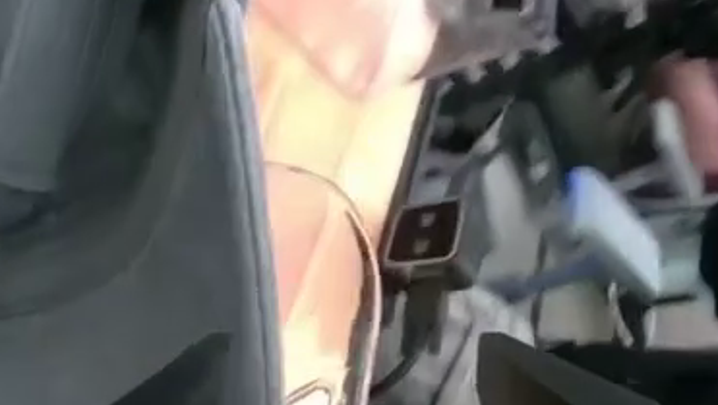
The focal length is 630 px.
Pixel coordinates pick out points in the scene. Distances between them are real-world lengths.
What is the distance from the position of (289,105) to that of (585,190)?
566 millimetres

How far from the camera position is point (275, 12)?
351 millimetres

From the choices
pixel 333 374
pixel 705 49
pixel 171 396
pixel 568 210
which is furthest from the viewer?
pixel 568 210

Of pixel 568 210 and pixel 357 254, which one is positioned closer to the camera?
pixel 357 254

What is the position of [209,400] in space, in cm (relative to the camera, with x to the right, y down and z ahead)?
(-2.0, 2.7, 8.2)

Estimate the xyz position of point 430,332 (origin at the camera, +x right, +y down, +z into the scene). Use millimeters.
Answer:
(38, 71, 343)

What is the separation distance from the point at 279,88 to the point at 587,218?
0.561 meters

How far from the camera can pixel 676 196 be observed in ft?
4.515

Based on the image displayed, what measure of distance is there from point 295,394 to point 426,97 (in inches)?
9.62

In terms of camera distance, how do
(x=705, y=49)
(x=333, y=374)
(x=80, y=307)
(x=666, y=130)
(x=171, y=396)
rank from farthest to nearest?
(x=666, y=130)
(x=705, y=49)
(x=333, y=374)
(x=80, y=307)
(x=171, y=396)

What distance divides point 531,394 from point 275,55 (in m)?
0.285

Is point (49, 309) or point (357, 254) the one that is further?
point (357, 254)

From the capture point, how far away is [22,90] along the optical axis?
116 millimetres

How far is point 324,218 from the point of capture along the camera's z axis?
1.132 feet

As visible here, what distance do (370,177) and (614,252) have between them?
541 millimetres

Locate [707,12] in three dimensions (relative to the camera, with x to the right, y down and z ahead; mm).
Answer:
(333, -181, 652)

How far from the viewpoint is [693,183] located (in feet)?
4.352

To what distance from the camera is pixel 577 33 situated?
2.447 feet

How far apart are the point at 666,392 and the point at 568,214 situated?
237 millimetres

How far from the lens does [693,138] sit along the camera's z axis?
1.287 metres

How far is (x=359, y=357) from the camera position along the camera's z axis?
33.4 centimetres

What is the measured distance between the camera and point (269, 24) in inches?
13.59

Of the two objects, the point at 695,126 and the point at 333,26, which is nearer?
the point at 333,26
